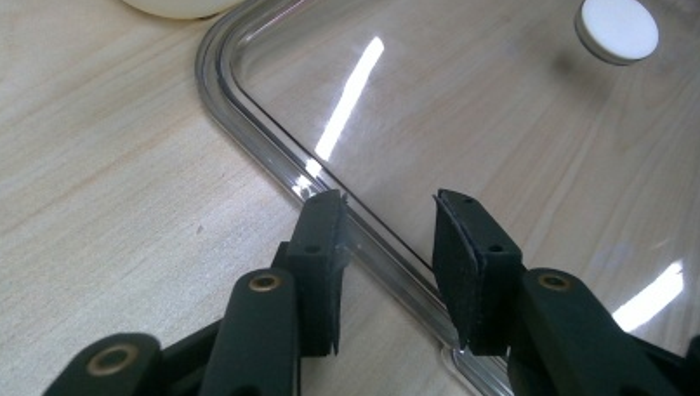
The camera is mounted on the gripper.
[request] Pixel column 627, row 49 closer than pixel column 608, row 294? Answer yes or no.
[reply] no
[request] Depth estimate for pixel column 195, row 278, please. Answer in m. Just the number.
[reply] 0.101
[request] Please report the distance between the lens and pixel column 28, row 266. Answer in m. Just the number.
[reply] 0.093
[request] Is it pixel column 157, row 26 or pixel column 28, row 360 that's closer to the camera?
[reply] pixel column 28, row 360
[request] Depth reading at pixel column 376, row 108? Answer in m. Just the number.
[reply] 0.141
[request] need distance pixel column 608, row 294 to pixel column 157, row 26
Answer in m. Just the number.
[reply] 0.184
